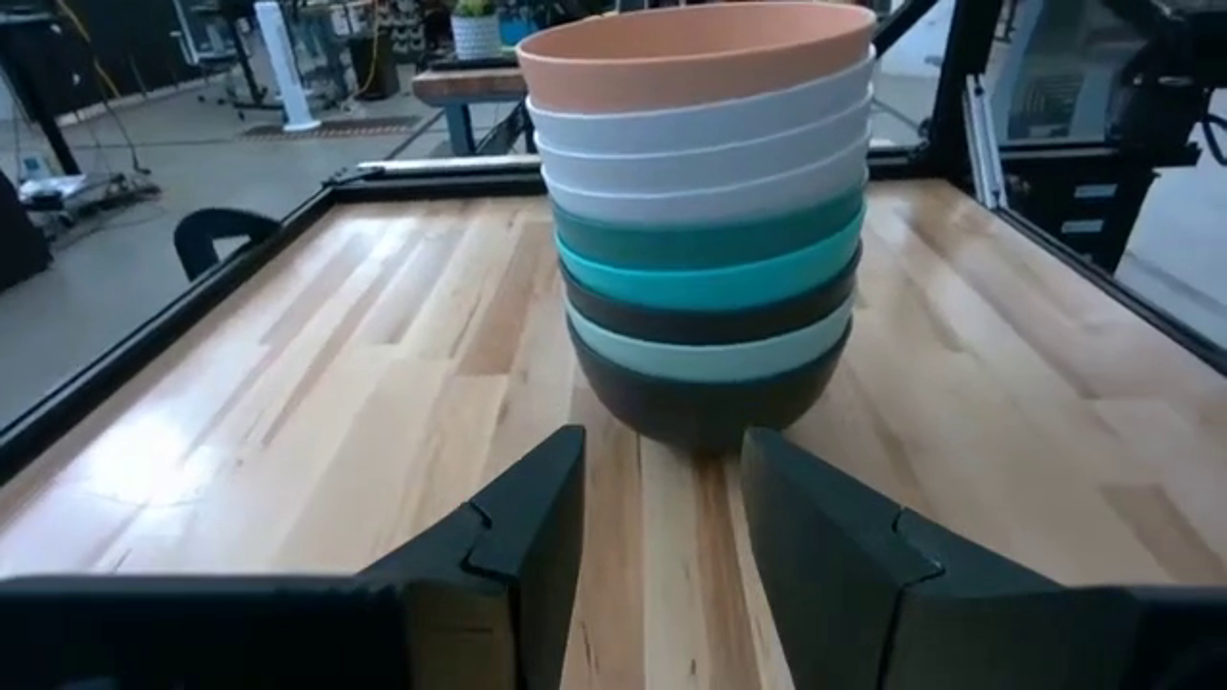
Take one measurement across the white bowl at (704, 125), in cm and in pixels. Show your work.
Actual size ≈ 12.8 cm
Edges: (539, 133), (867, 86)
Size in pixels = √((867 − 539)² + (133 − 86)²) = 331 px
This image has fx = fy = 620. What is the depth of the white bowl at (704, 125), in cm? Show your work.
Distance = focal length × actual size / size in pixels = 620 × 12.8 / 331 = 24.0 cm
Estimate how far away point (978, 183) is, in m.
0.663
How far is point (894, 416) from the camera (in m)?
0.365
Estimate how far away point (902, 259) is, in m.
0.546
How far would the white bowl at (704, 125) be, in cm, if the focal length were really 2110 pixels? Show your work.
Distance = focal length × actual size / size in pixels = 2110 × 12.8 / 331 = 81.6 cm
